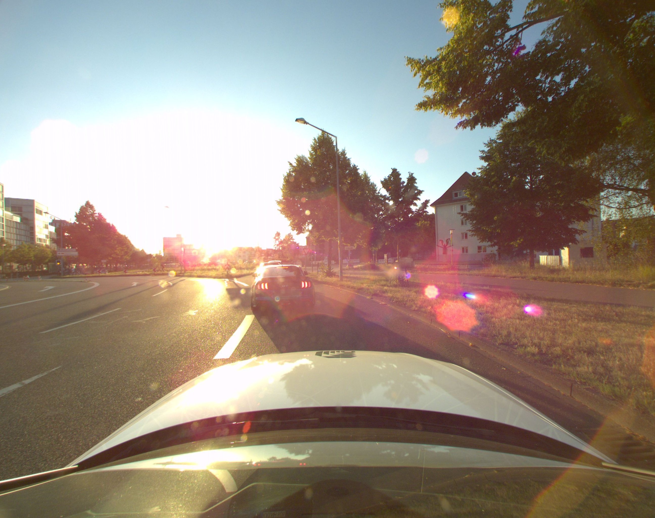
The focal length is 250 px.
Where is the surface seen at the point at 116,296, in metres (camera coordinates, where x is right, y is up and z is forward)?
(-9.50, -1.71, 10.81)

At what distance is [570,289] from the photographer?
8886 millimetres

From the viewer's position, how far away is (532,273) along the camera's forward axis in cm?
1349

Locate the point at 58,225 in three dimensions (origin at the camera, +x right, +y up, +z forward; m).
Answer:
(-54.18, 6.22, 48.54)

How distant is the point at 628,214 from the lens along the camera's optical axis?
14.1 meters

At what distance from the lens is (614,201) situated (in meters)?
15.4

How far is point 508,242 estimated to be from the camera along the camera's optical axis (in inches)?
594

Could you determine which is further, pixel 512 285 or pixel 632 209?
pixel 632 209

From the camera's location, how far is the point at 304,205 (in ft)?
60.1

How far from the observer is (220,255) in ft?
90.2

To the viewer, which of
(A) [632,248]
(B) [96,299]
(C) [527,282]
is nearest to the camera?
(B) [96,299]

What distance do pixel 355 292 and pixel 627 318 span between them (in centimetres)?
795

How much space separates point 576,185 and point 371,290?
11.5 meters

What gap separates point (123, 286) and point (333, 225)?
15217 millimetres

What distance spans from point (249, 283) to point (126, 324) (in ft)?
34.2

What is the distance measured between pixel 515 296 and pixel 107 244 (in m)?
66.8

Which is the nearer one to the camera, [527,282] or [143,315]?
[143,315]

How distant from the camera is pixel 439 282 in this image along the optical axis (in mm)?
12502

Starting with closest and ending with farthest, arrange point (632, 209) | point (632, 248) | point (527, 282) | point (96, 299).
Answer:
point (96, 299) < point (527, 282) < point (632, 248) < point (632, 209)

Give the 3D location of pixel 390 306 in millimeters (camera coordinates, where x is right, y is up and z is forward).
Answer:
(1849, -1511, 7730)

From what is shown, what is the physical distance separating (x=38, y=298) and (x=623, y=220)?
31249 millimetres

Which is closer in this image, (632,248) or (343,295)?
(343,295)

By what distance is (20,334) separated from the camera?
5238 mm
